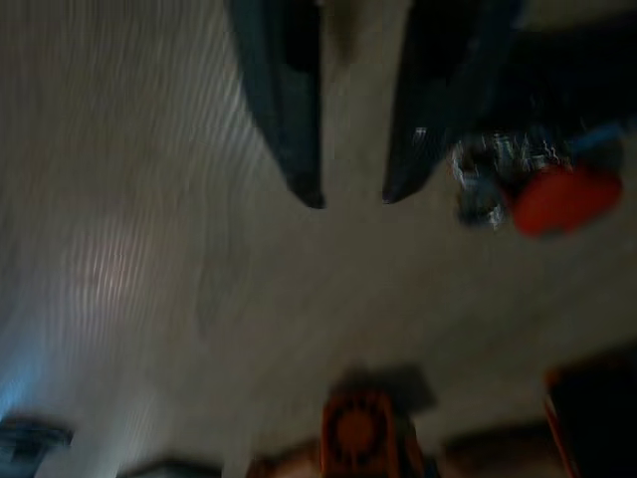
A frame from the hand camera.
Range to the spot at column 172, row 254 in cm?
The camera is 19 cm from the spot at column 172, row 254.
How do the spot at column 356, row 304 and the spot at column 519, row 390 compare, which is closer to the camera?
Should be the spot at column 356, row 304.
Need depth of the spot at column 22, row 307 from the camera. Use cm.
It's roughly 23 cm from the lens.
Depth check: is the spot at column 126, row 353 in front of the spot at column 496, row 279 from the camera's point of view? (yes/no)
no
